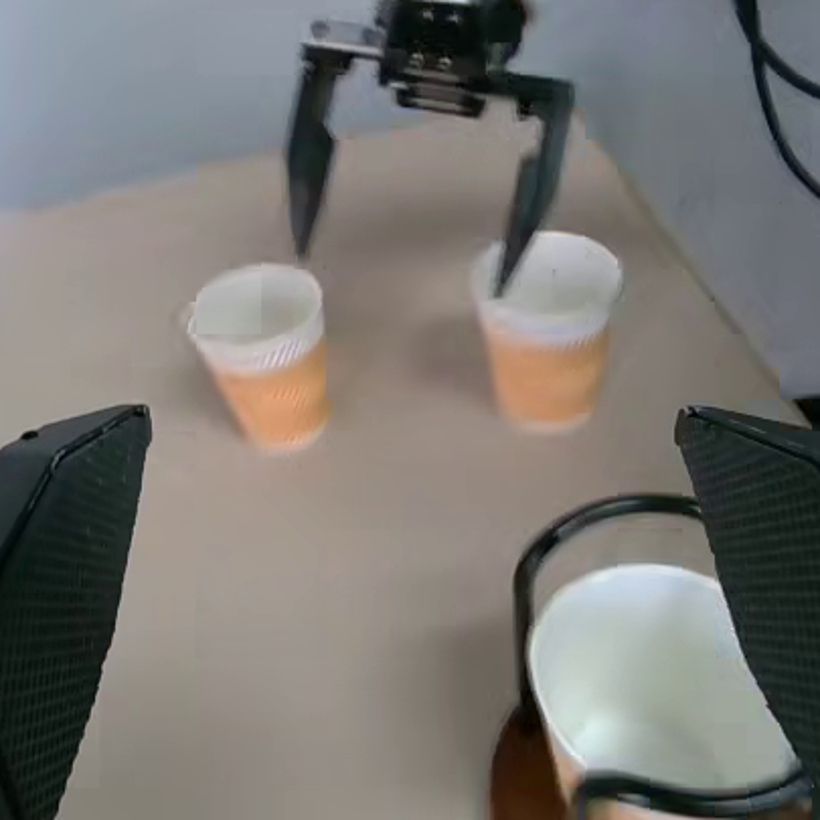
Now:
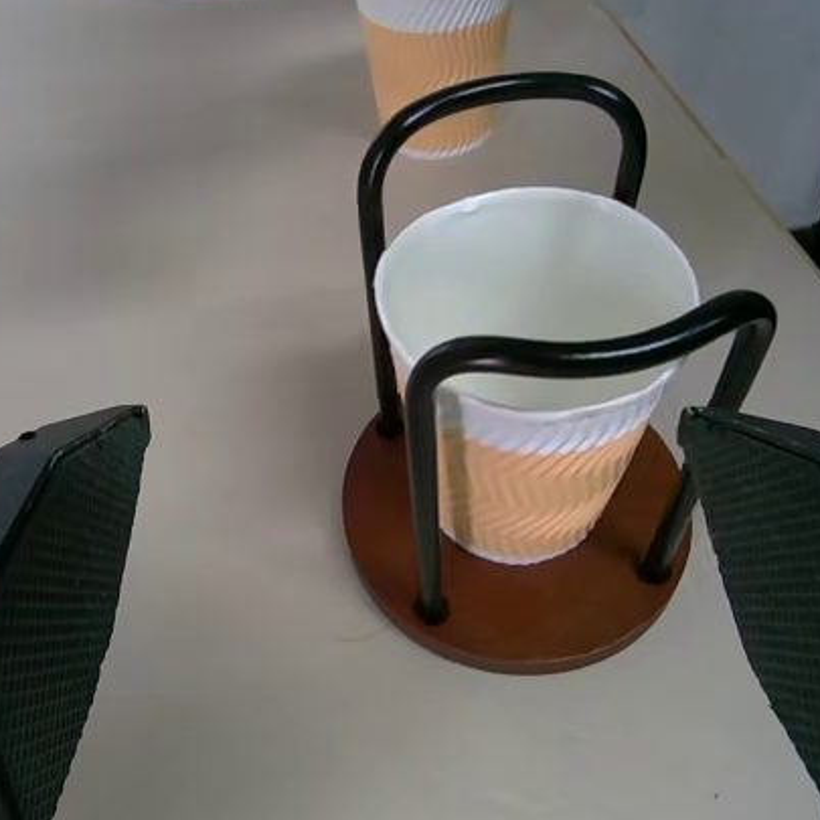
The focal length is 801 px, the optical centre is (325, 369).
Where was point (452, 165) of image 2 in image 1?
[560, 435]
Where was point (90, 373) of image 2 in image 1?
[247, 641]
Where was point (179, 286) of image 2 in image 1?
[321, 554]
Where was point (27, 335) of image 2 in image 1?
[189, 597]
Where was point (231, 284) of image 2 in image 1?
[368, 554]
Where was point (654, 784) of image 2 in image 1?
out of view
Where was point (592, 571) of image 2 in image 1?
out of view
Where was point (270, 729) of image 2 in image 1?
out of view
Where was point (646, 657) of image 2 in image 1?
out of view
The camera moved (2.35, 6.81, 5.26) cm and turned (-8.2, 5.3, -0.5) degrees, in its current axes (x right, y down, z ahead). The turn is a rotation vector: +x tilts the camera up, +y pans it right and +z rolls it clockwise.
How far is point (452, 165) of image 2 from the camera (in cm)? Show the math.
In image 1: (560, 435)
Lens distortion: small
Corrected for the turn = (560, 435) rotated by (8.2, -5.3, 0.5) degrees = (481, 322)
Parallax in y = 322 − 165 = 157 px
Pixels from centre = 322 − 369 = -47 px
Depth = (focal length × move down − pixels from centre × move ahead) / parallax = (801 × 6.81 − (-47) × 5.26) / 157 = (5454.81 − (-247.22)) / 157 = 5702.03 / 157 = 36.3 cm
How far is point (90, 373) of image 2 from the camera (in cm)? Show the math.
In image 1: (247, 641)
Lens distortion: small
Corrected for the turn = (247, 641) rotated by (8.2, -5.3, 0.5) degrees = (174, 520)
Parallax in y = 520 − 373 = 147 px
Pixels from centre = 520 − 369 = 151 px
Depth = (focal length × move down − pixels from centre × move ahead) / parallax = (801 × 6.81 − 151 × 5.26) / 147 = (5454.81 − 794.26) / 147 = 4660.55 / 147 = 31.7 cm
